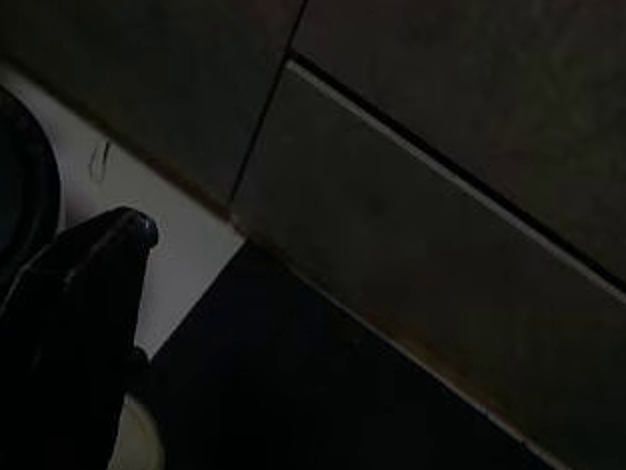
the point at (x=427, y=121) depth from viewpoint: 0.450 meters
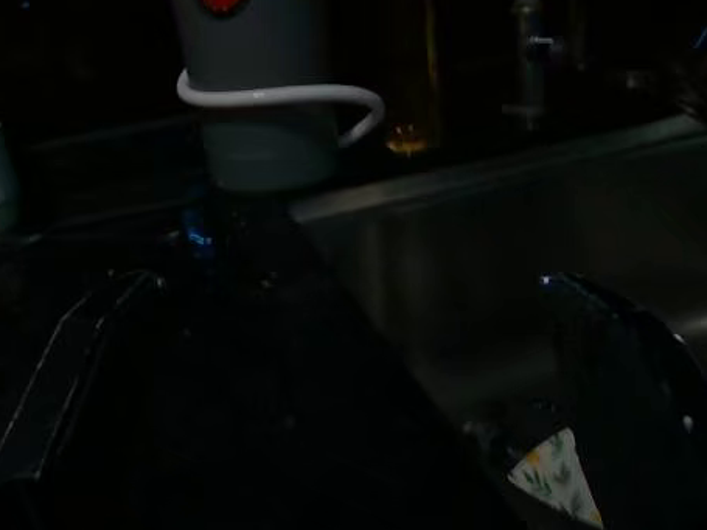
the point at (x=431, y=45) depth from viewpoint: 0.504 meters
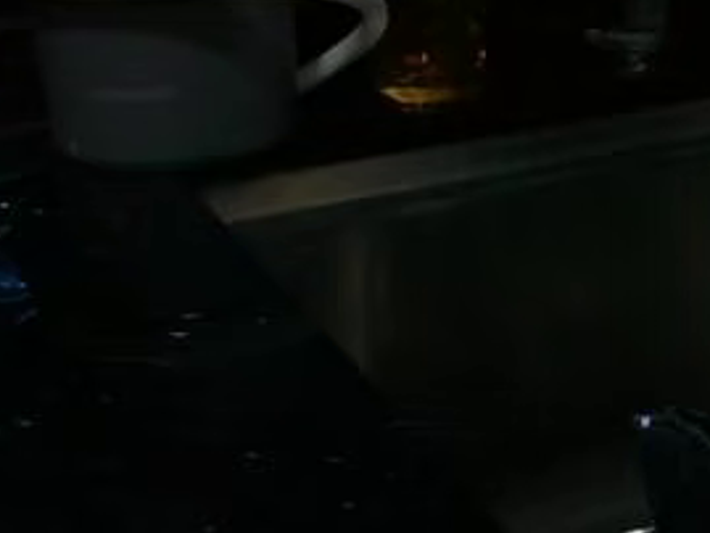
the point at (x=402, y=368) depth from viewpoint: 0.487 meters
